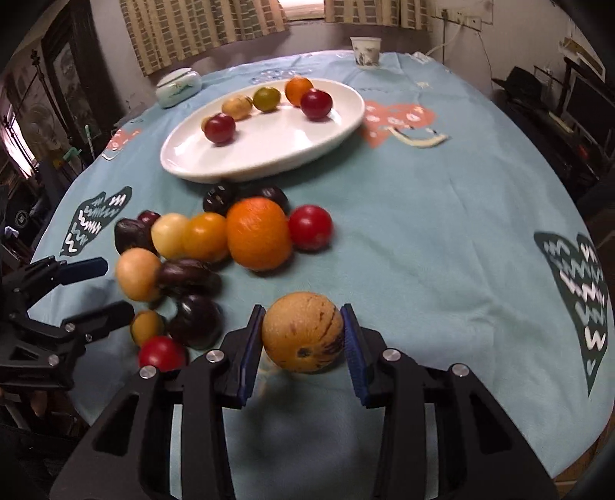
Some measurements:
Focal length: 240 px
Operator: How far do you reckon the speckled tan fruit at <303, 331> is from the desk at <441, 238>? Round it. Don't use digits.
Robot: twelve centimetres
Operator: Pick the farther one: the speckled tan fruit at <303, 331> or the desk at <441, 238>.
Robot: the desk
Operator: How much distance separates the camera from the point at <135, 310>? Round it. Don't use digits.
Robot: fifteen centimetres
Operator: Need depth of the point at <477, 312> from the camera. Round it. Don't use digits.
Robot: eleven centimetres
Operator: Let me know the depth of the point at <373, 172>. Round it. Don't use digits.
Robot: twenty centimetres
Operator: What depth does the camera see the point at <419, 137> at? Round it. Don't use digits.
Robot: twenty-two centimetres
